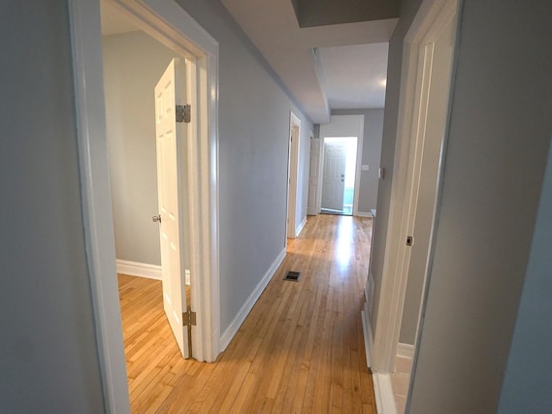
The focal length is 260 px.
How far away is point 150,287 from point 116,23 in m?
2.56

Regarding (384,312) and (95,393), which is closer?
(95,393)

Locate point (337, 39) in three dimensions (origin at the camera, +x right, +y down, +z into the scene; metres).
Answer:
(0.46, -1.26, 1.94)

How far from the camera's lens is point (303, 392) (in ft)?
5.08

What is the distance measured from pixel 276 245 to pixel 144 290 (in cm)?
158

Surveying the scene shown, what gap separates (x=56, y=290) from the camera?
690 millimetres

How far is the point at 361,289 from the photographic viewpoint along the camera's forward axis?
2863mm

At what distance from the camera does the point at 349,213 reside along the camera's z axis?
731 centimetres

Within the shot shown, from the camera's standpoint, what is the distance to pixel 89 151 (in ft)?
2.43

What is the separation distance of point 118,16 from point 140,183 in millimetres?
1497

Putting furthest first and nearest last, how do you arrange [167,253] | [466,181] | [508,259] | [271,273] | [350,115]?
[350,115] → [271,273] → [167,253] → [466,181] → [508,259]

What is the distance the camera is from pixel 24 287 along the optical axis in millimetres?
611

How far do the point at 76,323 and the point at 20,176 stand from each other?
45cm

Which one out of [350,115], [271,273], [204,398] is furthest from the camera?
[350,115]

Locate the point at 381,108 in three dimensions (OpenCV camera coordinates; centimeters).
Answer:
(251, -235, 616)

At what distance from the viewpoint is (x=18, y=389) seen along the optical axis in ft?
2.00

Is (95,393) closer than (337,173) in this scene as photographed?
Yes

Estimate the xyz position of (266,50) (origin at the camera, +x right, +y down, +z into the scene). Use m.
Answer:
(-0.08, -1.30, 2.13)

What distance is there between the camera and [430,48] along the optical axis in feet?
4.23

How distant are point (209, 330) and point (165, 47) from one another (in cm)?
254

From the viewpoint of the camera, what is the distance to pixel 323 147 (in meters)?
6.79

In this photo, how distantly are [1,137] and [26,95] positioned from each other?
12 centimetres

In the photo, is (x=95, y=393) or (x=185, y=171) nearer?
(x=95, y=393)
